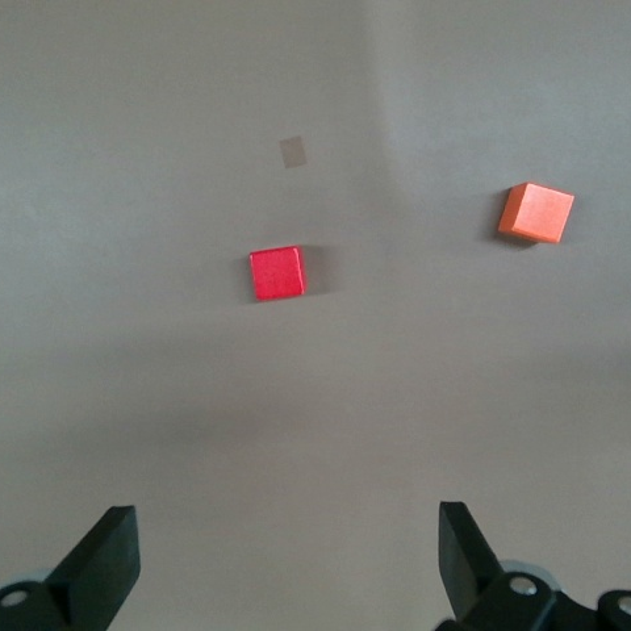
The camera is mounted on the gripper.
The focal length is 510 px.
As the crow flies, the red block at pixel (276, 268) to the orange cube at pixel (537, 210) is 0.262 m.
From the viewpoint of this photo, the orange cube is 0.496 m away.
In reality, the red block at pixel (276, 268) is 0.050 m wide.
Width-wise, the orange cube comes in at 0.061 m.
